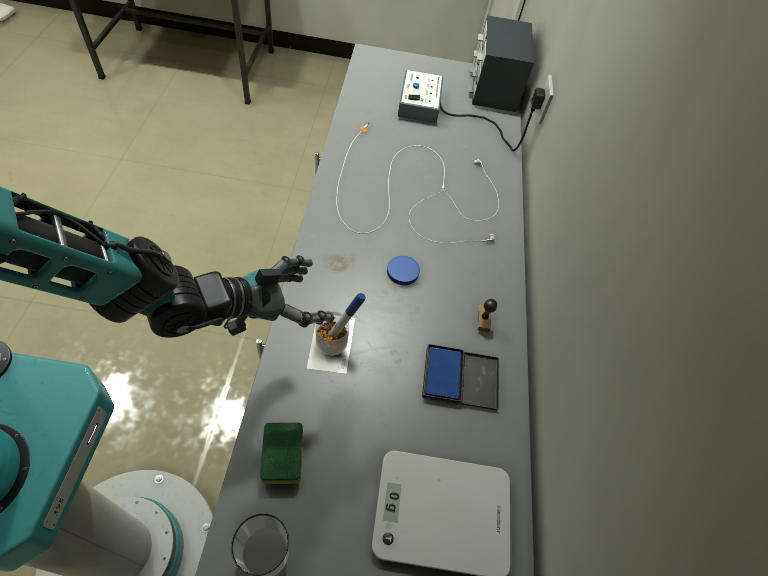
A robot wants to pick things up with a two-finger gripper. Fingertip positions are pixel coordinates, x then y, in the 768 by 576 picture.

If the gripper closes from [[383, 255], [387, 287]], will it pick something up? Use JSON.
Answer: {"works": false, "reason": "slips"}

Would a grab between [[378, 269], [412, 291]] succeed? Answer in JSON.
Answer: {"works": false, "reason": "slips"}

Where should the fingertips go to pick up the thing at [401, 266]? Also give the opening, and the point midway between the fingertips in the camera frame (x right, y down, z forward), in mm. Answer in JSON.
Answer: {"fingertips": [[383, 267], [423, 276]], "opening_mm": 90, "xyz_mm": [42, -34, 1134]}

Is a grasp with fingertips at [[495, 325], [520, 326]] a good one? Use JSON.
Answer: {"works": false, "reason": "misses"}

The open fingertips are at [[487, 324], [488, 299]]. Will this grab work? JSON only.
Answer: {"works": true}

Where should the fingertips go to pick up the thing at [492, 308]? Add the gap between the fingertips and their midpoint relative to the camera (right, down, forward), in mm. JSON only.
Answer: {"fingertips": [[474, 311], [499, 313]], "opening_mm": 52, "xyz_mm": [209, 49, 1052]}

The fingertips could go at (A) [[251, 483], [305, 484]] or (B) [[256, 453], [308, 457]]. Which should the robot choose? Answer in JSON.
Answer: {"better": "B", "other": "off_balance"}

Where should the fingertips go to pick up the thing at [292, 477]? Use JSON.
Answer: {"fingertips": [[257, 455], [308, 454]]}

